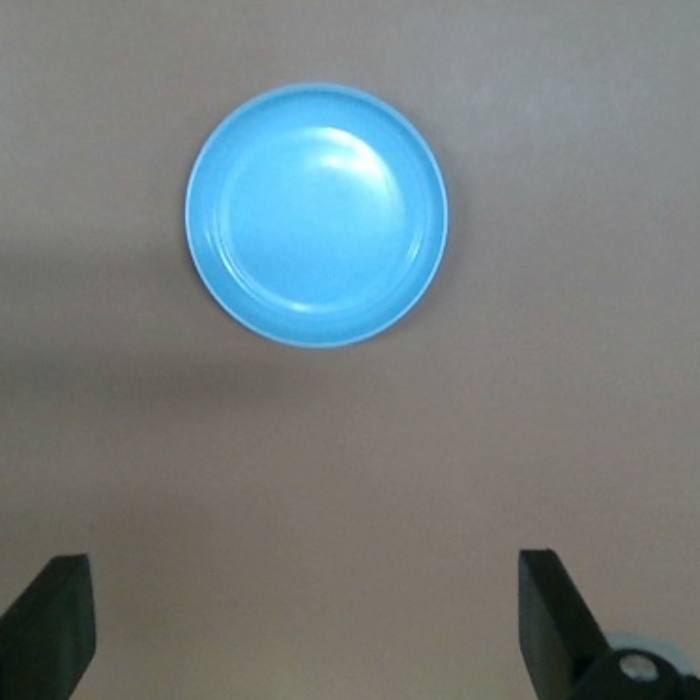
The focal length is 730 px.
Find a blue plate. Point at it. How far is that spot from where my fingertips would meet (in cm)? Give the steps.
Where the fingertips would meet: at (308, 562), depth ~ 16.4 cm
Blue plate: at (317, 197), depth ~ 56.1 cm
Ahead = object depth - fingertip depth = 56.1 - 16.4 = 39.7 cm
Right of the fingertips ~ -1.9 cm
Down from the fingertips ~ -13.8 cm
Distance = sqrt(ahead**2 + right**2 + down**2) = sqrt(39.7**2 + (-1.9)**2 + (-13.8)**2) = 42.1 cm
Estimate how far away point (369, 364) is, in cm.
59.1
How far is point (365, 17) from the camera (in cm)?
54.2
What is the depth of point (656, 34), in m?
0.543
